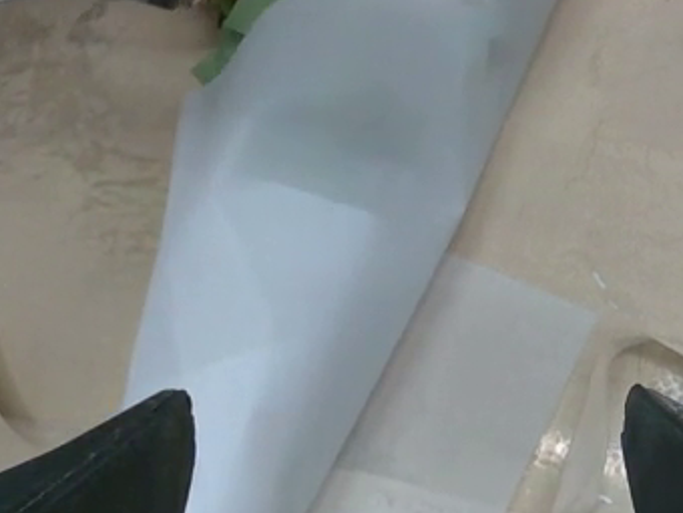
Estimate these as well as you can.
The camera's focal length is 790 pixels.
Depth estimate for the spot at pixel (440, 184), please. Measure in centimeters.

37.2 centimeters

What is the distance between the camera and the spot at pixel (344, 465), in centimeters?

36.6 centimeters

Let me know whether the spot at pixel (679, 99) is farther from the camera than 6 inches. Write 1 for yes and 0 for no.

1

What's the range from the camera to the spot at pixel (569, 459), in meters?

0.338 meters

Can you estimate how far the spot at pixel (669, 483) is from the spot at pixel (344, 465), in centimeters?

26.3 centimeters

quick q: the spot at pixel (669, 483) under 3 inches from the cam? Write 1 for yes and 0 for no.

0

